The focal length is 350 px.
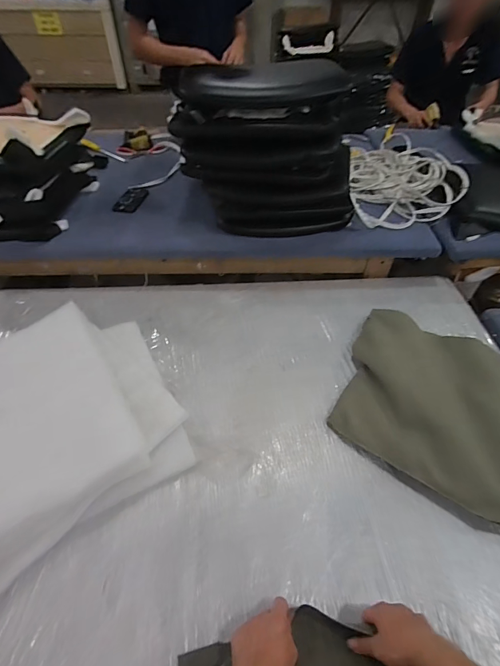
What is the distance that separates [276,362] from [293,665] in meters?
0.62

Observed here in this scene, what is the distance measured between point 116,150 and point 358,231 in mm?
1123

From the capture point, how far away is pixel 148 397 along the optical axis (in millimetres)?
805

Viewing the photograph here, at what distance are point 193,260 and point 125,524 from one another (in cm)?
80.3

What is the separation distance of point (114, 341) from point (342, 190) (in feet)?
2.62

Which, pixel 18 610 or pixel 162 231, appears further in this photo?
pixel 162 231

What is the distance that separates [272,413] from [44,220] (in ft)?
2.95

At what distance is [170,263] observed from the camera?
116.5 cm

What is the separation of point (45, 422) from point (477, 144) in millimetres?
1868

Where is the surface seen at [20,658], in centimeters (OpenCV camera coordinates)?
(-37.2, 52.8, 52.1)

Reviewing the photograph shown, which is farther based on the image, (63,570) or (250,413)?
(250,413)

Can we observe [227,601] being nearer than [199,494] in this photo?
Yes

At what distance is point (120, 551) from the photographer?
2.057 ft

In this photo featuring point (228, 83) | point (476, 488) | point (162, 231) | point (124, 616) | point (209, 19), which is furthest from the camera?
point (209, 19)

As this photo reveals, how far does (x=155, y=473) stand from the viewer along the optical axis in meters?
0.71

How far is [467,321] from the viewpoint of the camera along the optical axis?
105.0 cm

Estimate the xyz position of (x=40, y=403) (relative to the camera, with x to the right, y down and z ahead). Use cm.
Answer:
(-45.4, 15.5, 73.9)

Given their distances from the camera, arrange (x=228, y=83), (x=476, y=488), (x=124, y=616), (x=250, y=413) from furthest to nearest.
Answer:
(x=228, y=83) > (x=250, y=413) > (x=476, y=488) > (x=124, y=616)

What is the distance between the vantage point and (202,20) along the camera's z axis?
1.50 m

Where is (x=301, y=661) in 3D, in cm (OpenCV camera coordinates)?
(7.8, 50.0, 48.8)

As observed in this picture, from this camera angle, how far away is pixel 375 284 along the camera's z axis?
123.5cm

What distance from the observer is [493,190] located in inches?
54.76

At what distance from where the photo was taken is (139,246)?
1.16 metres
